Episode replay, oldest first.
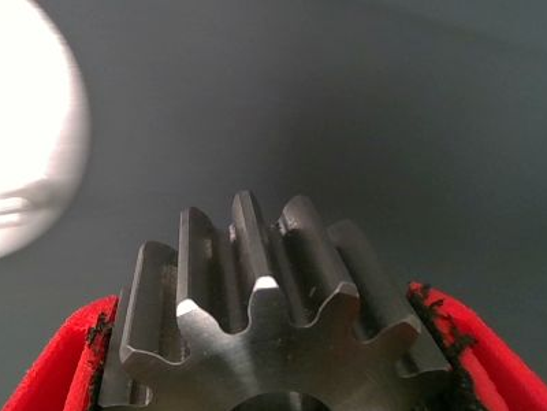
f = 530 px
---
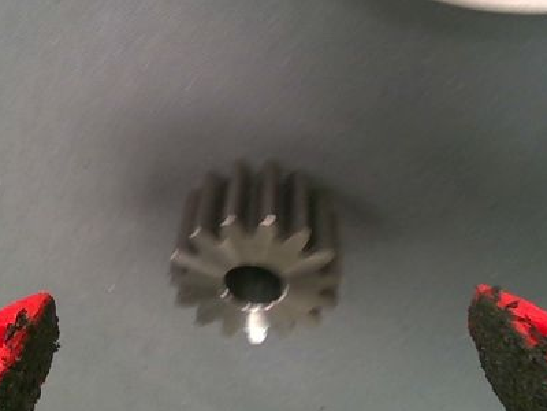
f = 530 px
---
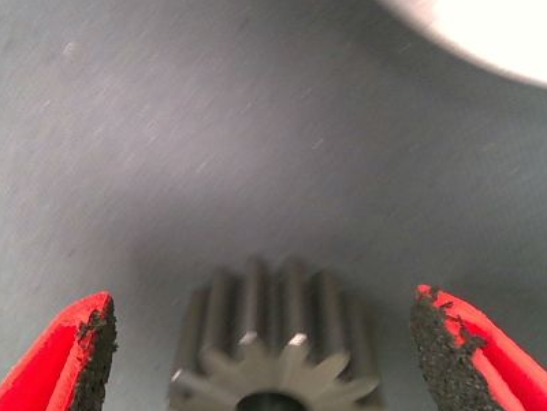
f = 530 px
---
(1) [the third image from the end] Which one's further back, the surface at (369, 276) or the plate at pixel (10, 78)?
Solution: the plate at pixel (10, 78)
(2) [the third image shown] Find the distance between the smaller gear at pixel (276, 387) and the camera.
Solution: around 9.9 centimetres
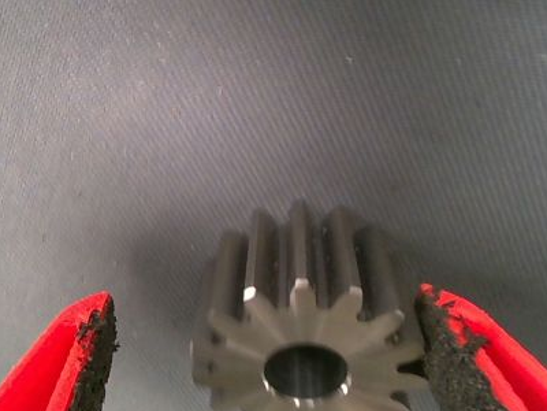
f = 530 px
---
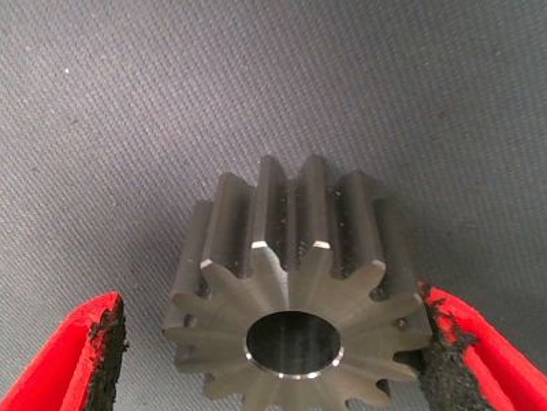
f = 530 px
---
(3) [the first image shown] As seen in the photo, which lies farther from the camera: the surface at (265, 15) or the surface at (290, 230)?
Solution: the surface at (265, 15)
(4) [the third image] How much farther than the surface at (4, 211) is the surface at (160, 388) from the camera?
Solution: around 2.6 centimetres
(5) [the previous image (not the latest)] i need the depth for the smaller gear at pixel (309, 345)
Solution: around 9.2 centimetres
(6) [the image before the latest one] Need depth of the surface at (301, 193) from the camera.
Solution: around 10.2 centimetres
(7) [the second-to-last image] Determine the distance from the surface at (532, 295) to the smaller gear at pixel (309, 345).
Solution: around 5.2 centimetres
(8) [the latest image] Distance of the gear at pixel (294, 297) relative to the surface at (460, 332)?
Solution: around 2.5 centimetres
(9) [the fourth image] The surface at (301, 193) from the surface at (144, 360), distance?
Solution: around 6.1 centimetres
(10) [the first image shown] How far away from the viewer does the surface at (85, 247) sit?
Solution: around 23.3 centimetres
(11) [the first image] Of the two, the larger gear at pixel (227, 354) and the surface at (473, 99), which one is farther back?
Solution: the surface at (473, 99)
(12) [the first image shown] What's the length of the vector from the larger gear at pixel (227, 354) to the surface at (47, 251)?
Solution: around 18.7 centimetres
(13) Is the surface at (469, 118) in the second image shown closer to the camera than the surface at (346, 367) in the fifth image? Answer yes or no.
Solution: no
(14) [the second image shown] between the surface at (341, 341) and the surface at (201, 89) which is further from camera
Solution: the surface at (341, 341)
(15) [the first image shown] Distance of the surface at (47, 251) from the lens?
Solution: around 23.1 centimetres
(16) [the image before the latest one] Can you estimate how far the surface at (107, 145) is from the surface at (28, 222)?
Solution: around 2.7 centimetres
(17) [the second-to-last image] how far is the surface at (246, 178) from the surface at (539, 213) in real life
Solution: around 5.5 centimetres
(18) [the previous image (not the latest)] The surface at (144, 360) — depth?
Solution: around 12.9 centimetres
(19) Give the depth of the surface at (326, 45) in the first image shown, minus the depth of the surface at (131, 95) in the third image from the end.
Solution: 12.4 centimetres
